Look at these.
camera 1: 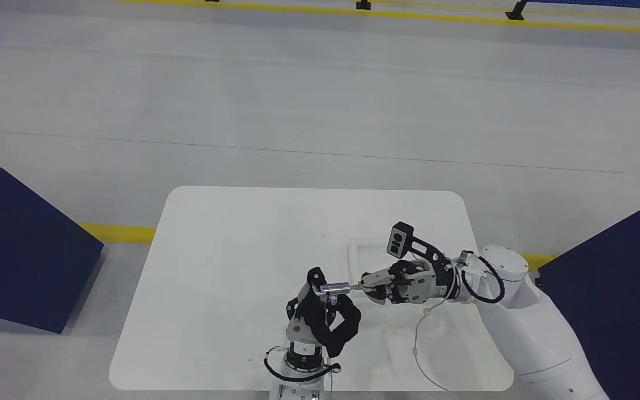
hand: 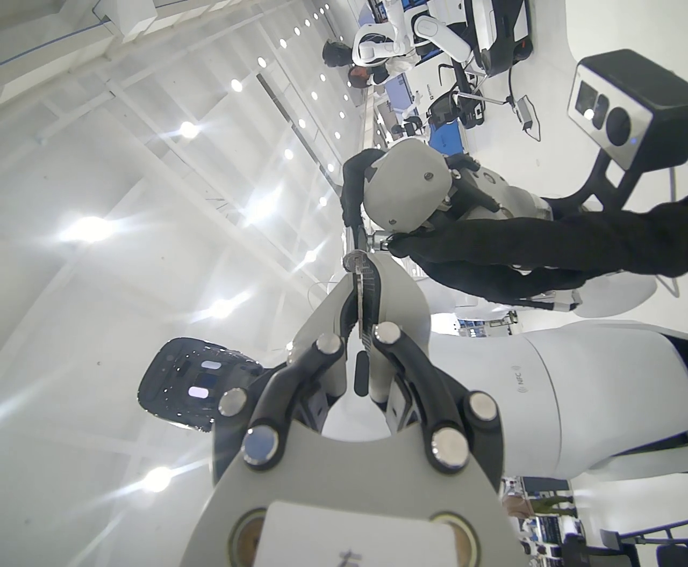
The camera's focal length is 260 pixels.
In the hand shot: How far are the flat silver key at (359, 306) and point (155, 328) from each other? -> 429 centimetres
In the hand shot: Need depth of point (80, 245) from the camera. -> 295 centimetres
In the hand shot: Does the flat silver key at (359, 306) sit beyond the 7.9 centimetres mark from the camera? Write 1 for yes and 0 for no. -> 1
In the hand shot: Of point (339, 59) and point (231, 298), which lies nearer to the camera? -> Point (339, 59)
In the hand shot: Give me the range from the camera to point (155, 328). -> 338 centimetres
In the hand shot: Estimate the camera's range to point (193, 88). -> 419 centimetres
